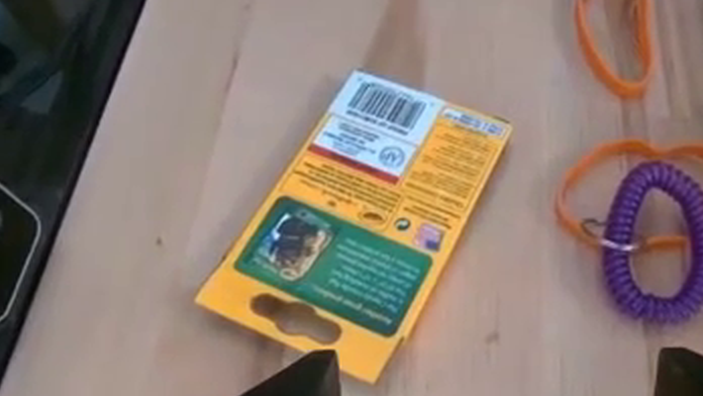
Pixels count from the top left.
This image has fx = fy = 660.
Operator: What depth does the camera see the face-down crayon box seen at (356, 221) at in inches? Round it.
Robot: 9 inches.
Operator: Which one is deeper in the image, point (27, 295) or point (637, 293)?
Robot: Point (27, 295).
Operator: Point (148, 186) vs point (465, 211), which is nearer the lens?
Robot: Point (465, 211).
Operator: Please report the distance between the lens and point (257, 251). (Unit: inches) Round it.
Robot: 9 inches.
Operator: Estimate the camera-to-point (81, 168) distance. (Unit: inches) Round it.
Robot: 11 inches.
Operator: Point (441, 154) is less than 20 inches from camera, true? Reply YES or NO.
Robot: YES.
